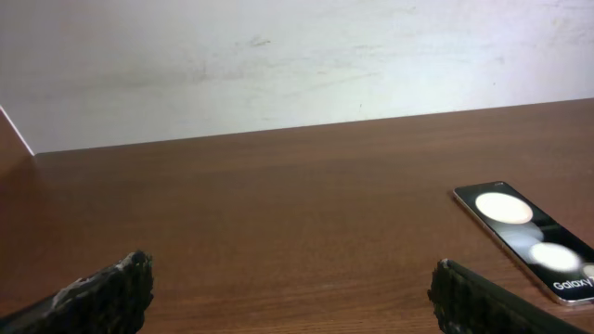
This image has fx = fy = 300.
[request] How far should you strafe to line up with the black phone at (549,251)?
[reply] 24.5 cm right.
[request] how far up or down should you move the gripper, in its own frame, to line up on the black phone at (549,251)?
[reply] 12.8 cm down.
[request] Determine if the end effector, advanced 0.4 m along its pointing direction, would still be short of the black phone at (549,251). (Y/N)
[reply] N.
